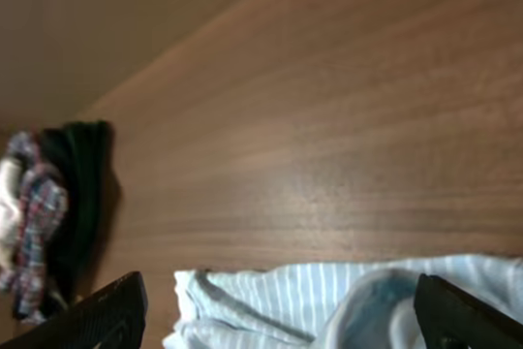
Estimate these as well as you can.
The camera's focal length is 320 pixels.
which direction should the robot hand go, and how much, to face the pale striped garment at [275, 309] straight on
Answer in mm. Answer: left by 10 mm, down by 117 mm
